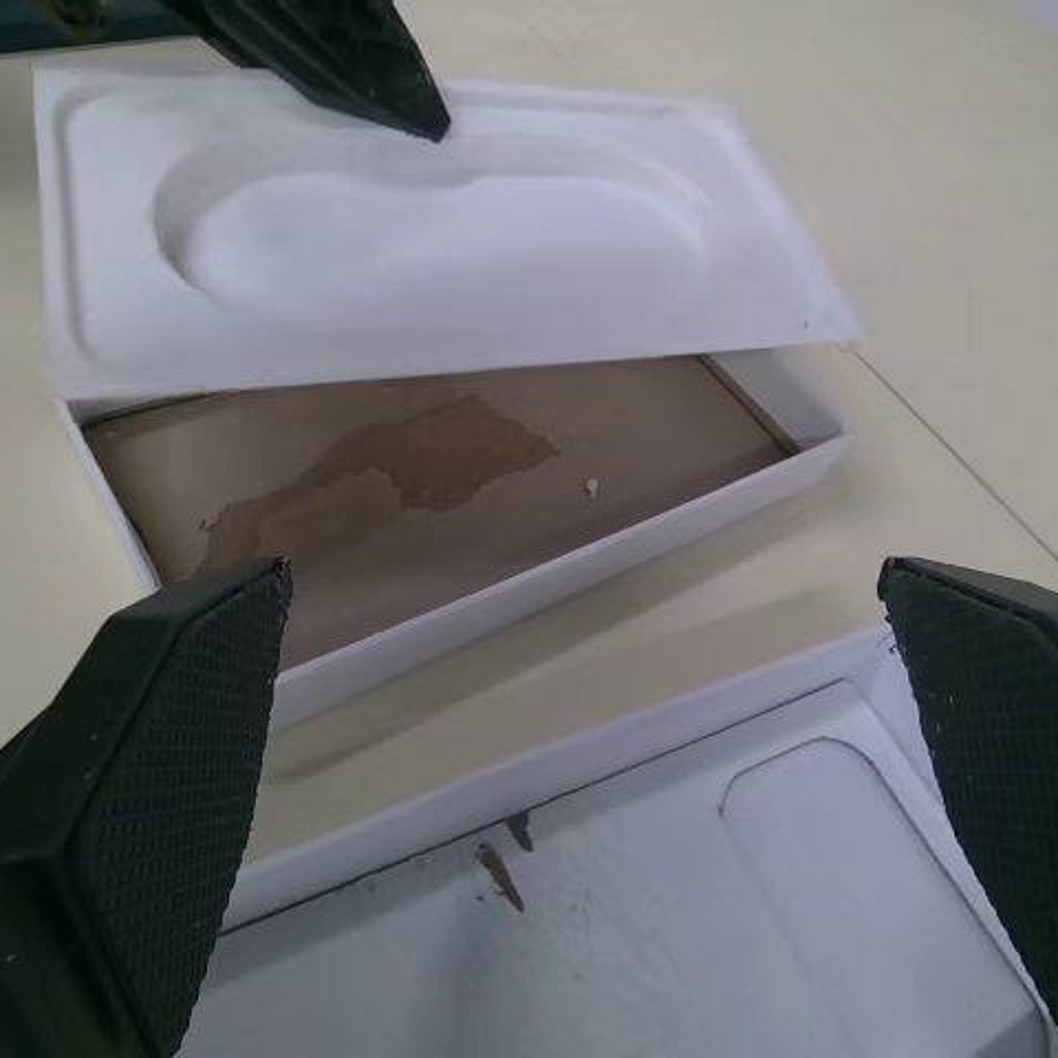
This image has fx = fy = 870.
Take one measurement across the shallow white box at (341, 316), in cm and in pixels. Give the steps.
Actual size ≈ 20.0 cm
Opposite edges: (73, 437), (742, 135)
Size in the image = √((742 - 73)² + (437 - 135)²) = 734 px
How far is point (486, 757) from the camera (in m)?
0.177
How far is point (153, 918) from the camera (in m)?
0.064
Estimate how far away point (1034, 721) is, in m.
0.072
